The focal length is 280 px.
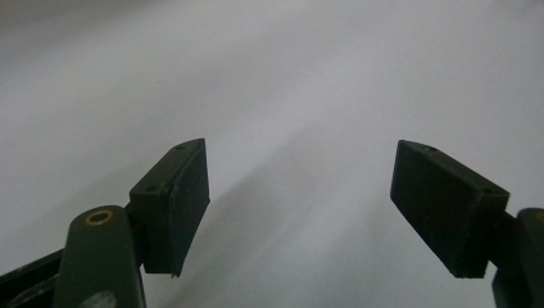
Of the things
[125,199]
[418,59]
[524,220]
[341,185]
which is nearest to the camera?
[524,220]

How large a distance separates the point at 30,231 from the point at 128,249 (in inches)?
3.95

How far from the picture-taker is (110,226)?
62 mm

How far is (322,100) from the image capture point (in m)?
0.17

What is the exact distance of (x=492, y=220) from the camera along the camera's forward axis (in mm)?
68

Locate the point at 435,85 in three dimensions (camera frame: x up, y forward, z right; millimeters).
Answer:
(48, 194, 115)

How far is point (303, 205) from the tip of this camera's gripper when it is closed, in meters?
0.04

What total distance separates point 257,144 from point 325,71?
0.232 feet

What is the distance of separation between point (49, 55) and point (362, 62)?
0.621 feet

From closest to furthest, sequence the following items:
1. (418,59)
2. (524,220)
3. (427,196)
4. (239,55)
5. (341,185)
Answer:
(524,220)
(427,196)
(341,185)
(239,55)
(418,59)

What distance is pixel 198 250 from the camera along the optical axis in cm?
12.8

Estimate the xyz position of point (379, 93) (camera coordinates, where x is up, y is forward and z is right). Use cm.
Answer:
(4.0, 18.2, 7.0)

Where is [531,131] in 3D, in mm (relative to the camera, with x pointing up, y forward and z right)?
(16, 193, 181)

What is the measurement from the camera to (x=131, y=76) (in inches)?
6.17

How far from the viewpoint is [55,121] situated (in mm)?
140

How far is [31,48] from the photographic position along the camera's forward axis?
15.3 cm

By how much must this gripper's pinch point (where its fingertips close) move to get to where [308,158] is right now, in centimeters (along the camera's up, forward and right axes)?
(0.0, 4.4, 1.0)

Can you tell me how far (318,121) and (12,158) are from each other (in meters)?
0.15

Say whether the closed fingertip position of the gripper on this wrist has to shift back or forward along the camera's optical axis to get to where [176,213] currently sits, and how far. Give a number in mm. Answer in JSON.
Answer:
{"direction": "back", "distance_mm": 40}

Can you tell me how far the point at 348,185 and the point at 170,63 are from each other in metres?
0.12

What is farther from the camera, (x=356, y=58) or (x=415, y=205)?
(x=356, y=58)

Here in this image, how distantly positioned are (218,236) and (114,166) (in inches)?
2.43

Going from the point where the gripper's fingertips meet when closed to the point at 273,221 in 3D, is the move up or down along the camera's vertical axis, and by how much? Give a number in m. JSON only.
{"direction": "down", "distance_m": 0.031}

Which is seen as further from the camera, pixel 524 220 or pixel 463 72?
pixel 463 72

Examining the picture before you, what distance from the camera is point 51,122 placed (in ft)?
0.46

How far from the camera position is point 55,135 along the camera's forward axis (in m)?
0.14

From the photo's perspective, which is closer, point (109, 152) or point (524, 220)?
point (524, 220)
